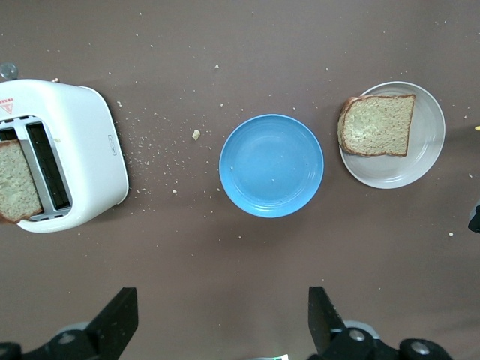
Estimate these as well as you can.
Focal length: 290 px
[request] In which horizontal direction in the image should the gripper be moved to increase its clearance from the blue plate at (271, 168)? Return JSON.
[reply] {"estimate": "left"}
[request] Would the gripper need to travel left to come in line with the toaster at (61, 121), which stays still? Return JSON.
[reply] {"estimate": true}
